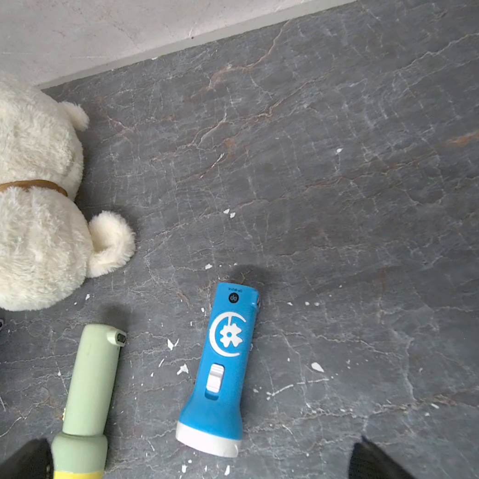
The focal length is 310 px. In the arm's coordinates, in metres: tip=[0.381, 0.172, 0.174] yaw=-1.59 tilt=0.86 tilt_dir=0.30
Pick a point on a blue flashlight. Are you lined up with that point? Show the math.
Blue flashlight: at (209, 423)
Where the gripper would land if lowered vertically: (276, 419)
Offset right in the picture ~ -0.040 m
Offset up in the picture ~ -0.001 m
Picture right, in the arm's axes = (cos(yaw), sin(yaw)) = (cos(-1.59), sin(-1.59)) = (-0.019, -1.000)
Picture up, in the arm's axes = (-sin(yaw), cos(yaw)) = (1.000, -0.019)
Move = offset right * picture right + offset up * picture up = -0.040 * (-0.019, -1.000) + (-0.001) * (1.000, -0.019) = (0.000, 0.040) m
New position = tip + move = (0.381, 0.172) + (0.000, 0.040) = (0.381, 0.212) m
Distance to move = sqrt(0.000**2 + 0.040**2) = 0.040 m
Lined up (within 0.02 m)? 0.040 >= 0.02, so no
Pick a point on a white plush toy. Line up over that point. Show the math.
White plush toy: at (25, 252)
Where the gripper would land if lowered vertically: (276, 419)
Offset right in the picture ~ -0.189 m
Offset up in the picture ~ 0.121 m
Picture right, in the arm's axes = (cos(yaw), sin(yaw)) = (cos(-1.59), sin(-1.59)) = (-0.019, -1.000)
Picture up, in the arm's axes = (-sin(yaw), cos(yaw)) = (1.000, -0.019)
Move = offset right * picture right + offset up * picture up = -0.189 * (-0.019, -1.000) + 0.121 * (1.000, -0.019) = (0.125, 0.187) m
New position = tip + move = (0.381, 0.172) + (0.125, 0.187) = (0.506, 0.359) m
Distance to move = sqrt(0.125**2 + 0.187**2) = 0.225 m
Lined up already (within 0.02 m)? 0.225 >= 0.02, so no
